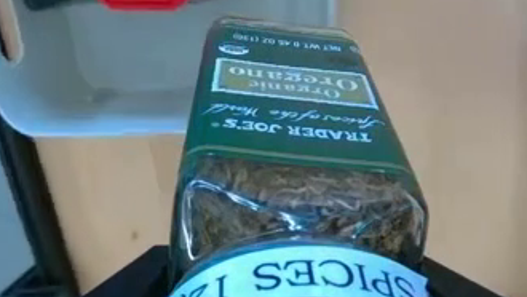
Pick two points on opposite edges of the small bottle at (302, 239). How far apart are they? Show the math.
True size ~ 4.3 cm
Edge pixels: (171, 239), (423, 239)
Size in pixels = 423 - 171 = 252 px
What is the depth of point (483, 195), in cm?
31.4
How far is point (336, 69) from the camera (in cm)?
12.5
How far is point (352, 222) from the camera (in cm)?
8.4
